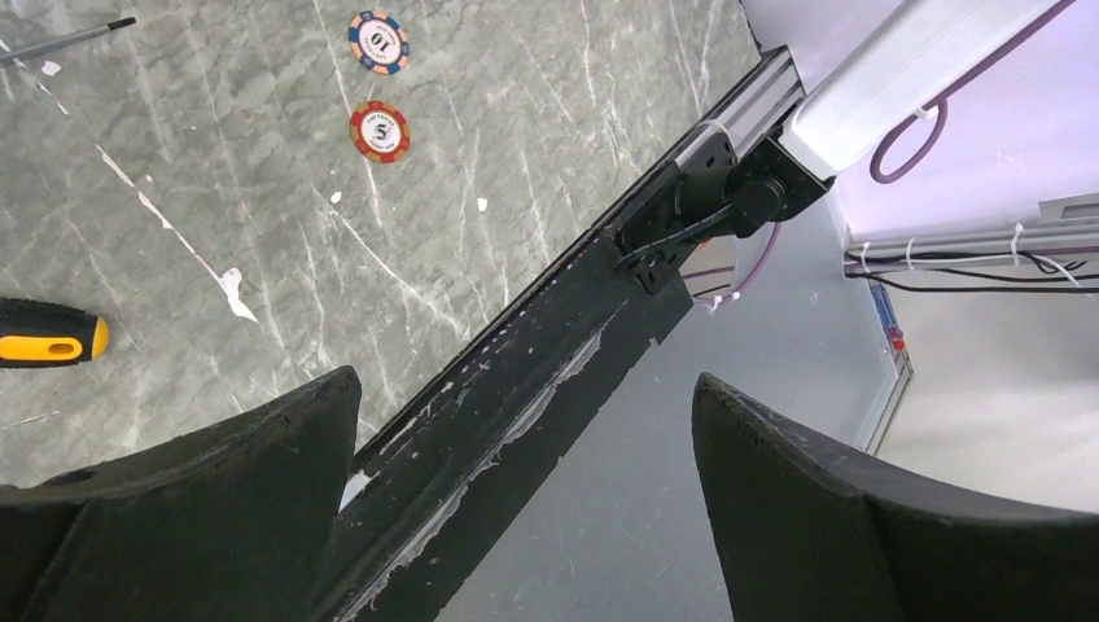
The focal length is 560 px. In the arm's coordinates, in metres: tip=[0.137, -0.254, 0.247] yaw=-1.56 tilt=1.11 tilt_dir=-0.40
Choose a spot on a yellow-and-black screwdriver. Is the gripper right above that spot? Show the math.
Yellow-and-black screwdriver: pixel (51, 336)
Going straight down, the gripper lands at: (292, 364)
Error right in the image ≈ -0.109 m
Error up in the image ≈ 0.013 m
Image right, in the arm's axes = (cos(yaw), sin(yaw)) = (cos(-1.56), sin(-1.56)) = (0.011, -1.000)
Image up, in the arm's axes = (-sin(yaw), cos(yaw)) = (1.000, 0.011)
Move = error right × image right + error up × image up = -0.109 × (0.011, -1.000) + 0.013 × (1.000, 0.011) = (0.012, 0.109) m
New position = tip + move = (0.137, -0.254) + (0.012, 0.109) = (0.149, -0.145) m
Distance to move = √(0.012² + 0.109²) = 0.110 m
Lined up (within 0.02 m)? 0.110 ≥ 0.02, so no
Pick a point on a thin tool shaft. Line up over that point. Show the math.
Thin tool shaft: pixel (82, 38)
Going straight down, the gripper lands at: (292, 364)
Error right in the image ≈ -0.106 m
Error up in the image ≈ 0.161 m
Image right, in the arm's axes = (cos(yaw), sin(yaw)) = (cos(-1.56), sin(-1.56)) = (0.011, -1.000)
Image up, in the arm's axes = (-sin(yaw), cos(yaw)) = (1.000, 0.011)
Move = error right × image right + error up × image up = -0.106 × (0.011, -1.000) + 0.161 × (1.000, 0.011) = (0.160, 0.108) m
New position = tip + move = (0.137, -0.254) + (0.160, 0.108) = (0.297, -0.146) m
Distance to move = √(0.160² + 0.108²) = 0.193 m
Already lined up (within 0.02 m)? 0.193 ≥ 0.02, so no
